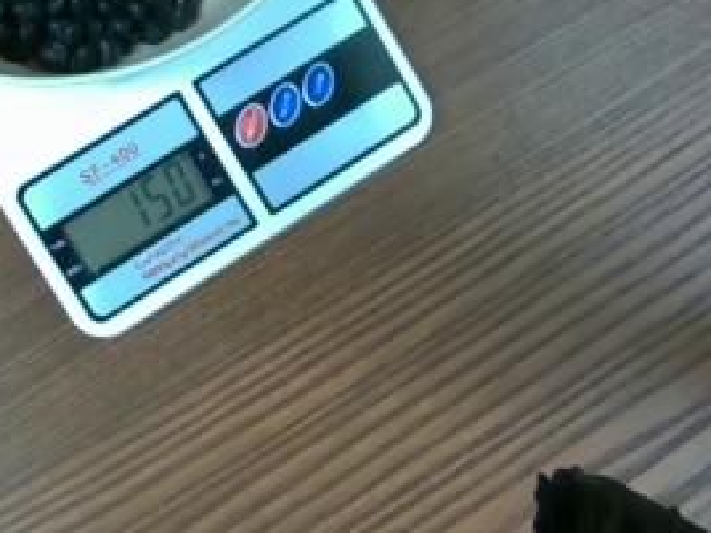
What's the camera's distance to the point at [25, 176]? approximately 279 mm
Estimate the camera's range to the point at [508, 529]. approximately 354 mm
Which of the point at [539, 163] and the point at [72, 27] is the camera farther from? the point at [539, 163]
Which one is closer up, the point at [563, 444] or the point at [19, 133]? the point at [19, 133]
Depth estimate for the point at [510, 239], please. approximately 355 mm
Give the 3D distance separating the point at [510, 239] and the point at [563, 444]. approximately 81 mm
